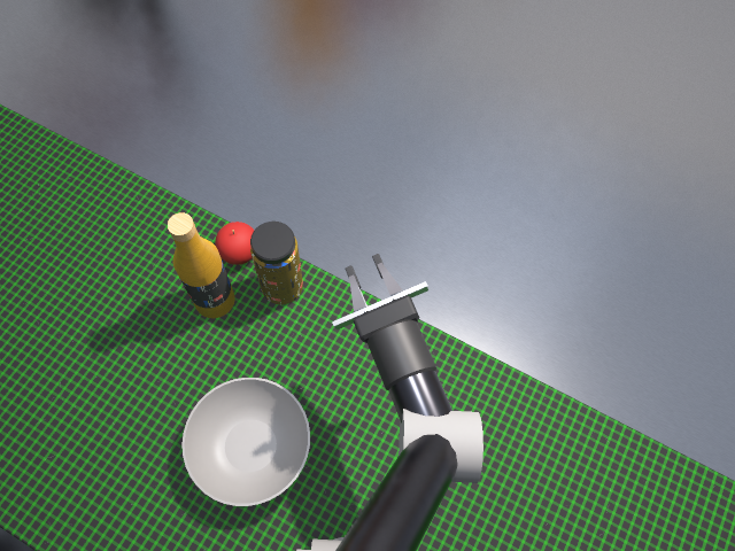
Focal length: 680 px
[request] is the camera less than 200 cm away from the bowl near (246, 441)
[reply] Yep
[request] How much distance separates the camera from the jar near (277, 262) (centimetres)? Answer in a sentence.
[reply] It's 87.3 cm away.
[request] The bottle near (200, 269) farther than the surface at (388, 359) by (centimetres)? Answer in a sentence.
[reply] It's 15.4 cm farther away.
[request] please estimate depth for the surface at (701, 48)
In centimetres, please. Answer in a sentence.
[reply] It's about 203.7 cm away.
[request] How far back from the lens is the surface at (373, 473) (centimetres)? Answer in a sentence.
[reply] The surface at (373, 473) sits about 90.5 cm away.
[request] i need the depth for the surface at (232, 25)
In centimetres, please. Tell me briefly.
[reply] Estimated at 202.5 cm.
